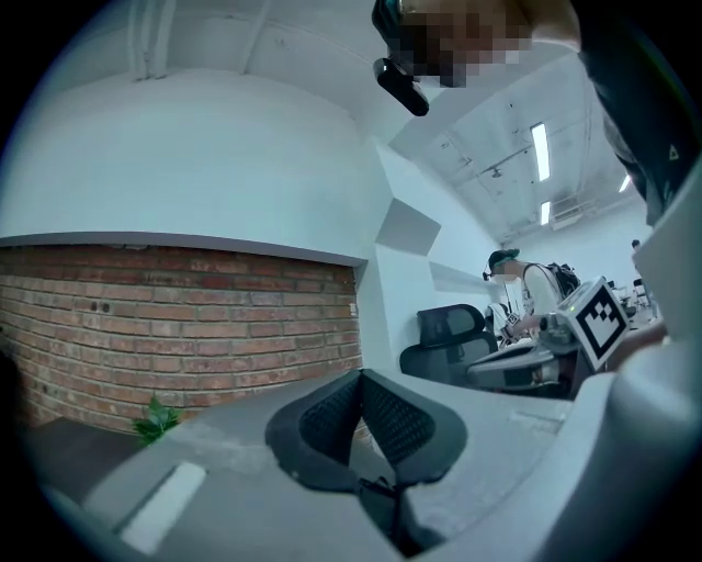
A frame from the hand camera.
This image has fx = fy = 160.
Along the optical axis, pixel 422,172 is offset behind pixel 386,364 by 1001 mm.
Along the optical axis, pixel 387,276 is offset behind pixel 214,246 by 242 mm.
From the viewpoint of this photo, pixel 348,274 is 816 mm away.
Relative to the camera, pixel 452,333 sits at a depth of 644 mm.
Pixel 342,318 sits 736 mm from the camera.
